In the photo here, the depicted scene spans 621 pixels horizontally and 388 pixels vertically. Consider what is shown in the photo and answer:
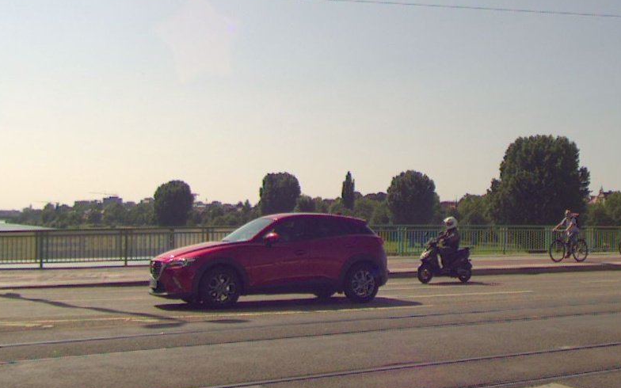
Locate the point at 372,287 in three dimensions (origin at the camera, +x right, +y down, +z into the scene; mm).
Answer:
(1081, 1554, 13532)

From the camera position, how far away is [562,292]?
43.4 feet

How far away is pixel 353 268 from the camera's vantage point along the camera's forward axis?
13.4 m

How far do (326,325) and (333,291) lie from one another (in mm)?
4945

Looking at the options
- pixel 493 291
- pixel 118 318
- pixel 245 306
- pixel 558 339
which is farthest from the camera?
pixel 493 291

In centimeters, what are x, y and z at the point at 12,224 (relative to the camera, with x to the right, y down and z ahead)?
(-849, 83, 2247)

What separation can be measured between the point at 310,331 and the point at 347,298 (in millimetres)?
4011

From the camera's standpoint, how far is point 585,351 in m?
7.83

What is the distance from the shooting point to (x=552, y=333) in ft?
28.7

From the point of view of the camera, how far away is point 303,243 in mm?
13148

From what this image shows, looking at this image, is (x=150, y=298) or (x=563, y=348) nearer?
(x=563, y=348)

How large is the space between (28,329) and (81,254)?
1372 centimetres

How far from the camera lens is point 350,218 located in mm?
13725

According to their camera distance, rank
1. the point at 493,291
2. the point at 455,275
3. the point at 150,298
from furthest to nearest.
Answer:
the point at 455,275 > the point at 493,291 > the point at 150,298

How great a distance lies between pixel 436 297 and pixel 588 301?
94.0 inches

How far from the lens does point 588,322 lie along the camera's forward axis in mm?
9566

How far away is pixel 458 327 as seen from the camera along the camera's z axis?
30.2ft

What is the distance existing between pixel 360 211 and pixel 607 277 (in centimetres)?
674

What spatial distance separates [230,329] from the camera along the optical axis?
9.01 metres

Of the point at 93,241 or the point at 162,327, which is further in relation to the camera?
the point at 93,241

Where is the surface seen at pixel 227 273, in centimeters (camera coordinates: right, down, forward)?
(-131, 122, 1248)

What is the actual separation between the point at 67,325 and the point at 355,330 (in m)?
3.49

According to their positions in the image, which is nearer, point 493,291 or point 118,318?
point 118,318
